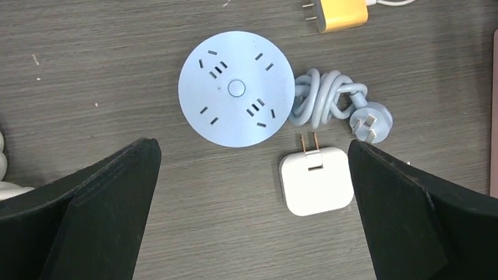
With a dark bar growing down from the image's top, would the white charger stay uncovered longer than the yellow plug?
yes
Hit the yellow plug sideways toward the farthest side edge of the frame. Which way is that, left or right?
left
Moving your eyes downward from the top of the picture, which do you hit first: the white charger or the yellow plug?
the yellow plug
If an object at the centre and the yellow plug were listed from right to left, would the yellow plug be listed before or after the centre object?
before
